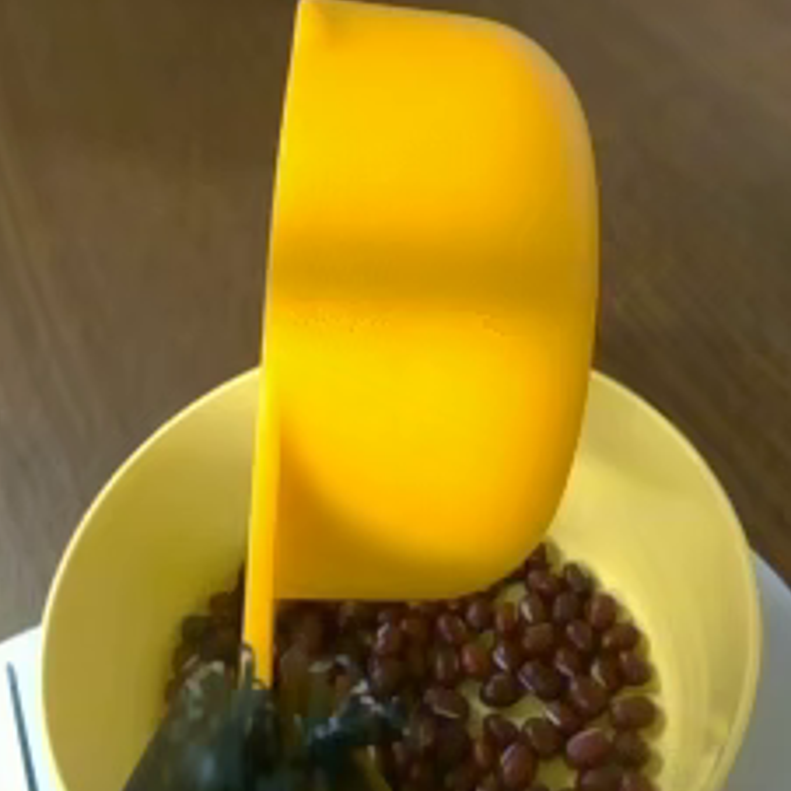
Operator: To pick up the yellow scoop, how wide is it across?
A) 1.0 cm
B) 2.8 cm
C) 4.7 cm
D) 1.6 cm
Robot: B
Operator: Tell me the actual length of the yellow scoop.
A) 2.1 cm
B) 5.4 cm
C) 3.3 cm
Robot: B
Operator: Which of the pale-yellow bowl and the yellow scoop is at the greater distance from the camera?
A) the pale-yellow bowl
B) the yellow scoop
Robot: A
